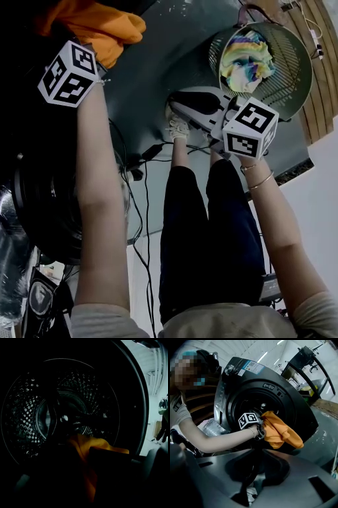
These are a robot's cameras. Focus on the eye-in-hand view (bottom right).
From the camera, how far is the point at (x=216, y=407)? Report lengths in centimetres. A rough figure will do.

Approximately 36 centimetres.

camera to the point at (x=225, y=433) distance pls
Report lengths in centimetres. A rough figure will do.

Approximately 60 centimetres.

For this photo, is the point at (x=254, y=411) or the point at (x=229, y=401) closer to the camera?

The point at (x=229, y=401).

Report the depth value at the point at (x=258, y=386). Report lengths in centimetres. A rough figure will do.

Approximately 22 centimetres.

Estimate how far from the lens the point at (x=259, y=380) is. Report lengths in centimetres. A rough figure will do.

Approximately 20 centimetres.

